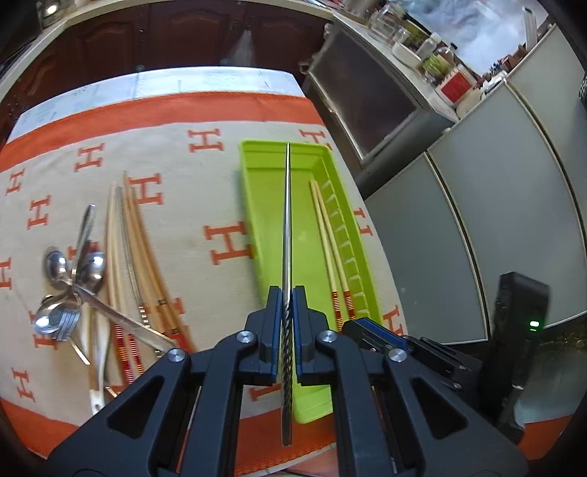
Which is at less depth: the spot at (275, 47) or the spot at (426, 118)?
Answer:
The spot at (426, 118)
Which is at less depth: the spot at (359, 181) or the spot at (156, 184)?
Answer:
The spot at (156, 184)
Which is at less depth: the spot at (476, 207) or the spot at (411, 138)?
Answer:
The spot at (476, 207)
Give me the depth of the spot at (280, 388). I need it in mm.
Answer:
195 millimetres
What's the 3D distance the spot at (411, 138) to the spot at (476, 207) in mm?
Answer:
277 millimetres
